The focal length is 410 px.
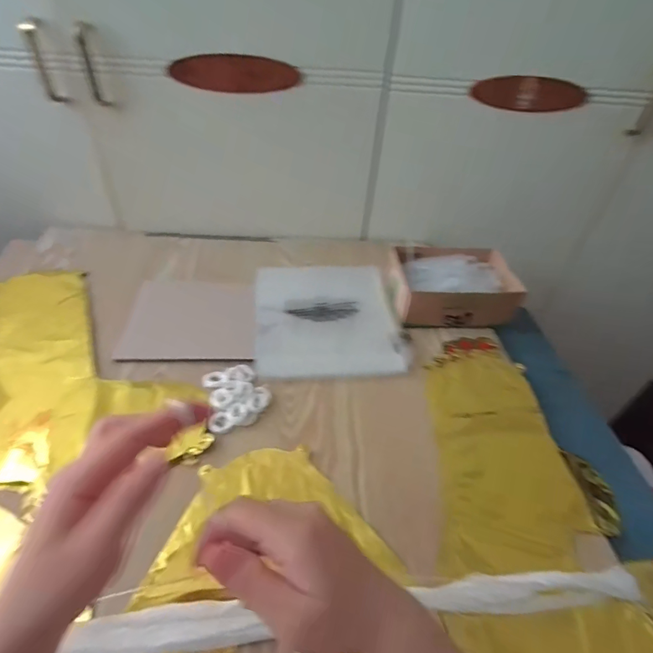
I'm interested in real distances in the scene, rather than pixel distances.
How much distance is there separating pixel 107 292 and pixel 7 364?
172 millimetres

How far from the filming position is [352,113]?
0.674 meters

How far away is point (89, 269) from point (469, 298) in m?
0.610

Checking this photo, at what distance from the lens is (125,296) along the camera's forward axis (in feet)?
2.072

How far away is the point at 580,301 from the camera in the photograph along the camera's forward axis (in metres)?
1.494

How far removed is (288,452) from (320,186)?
50.0 cm

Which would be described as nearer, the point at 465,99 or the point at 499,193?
the point at 465,99

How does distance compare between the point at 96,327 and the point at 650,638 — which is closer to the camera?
the point at 650,638

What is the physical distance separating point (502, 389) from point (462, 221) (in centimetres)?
40.0

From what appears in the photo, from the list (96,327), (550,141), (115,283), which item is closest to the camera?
(96,327)

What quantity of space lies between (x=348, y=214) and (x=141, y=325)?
16.58 inches

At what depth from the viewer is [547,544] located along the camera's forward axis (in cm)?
41.1

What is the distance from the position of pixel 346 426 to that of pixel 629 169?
76.9cm

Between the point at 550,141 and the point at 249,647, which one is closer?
the point at 249,647

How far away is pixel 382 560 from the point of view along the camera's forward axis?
0.388 m

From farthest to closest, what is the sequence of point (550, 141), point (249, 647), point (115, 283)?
point (550, 141) → point (115, 283) → point (249, 647)

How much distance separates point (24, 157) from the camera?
979 millimetres

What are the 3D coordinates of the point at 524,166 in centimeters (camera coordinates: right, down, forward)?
(36.9, -29.7, 75.7)

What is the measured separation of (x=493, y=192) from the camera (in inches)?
30.81

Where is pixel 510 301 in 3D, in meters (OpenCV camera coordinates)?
(0.286, -0.038, 0.634)

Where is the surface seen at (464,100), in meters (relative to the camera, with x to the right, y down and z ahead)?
(0.224, -0.367, 0.663)

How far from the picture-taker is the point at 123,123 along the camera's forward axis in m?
0.647

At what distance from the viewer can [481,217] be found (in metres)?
0.813
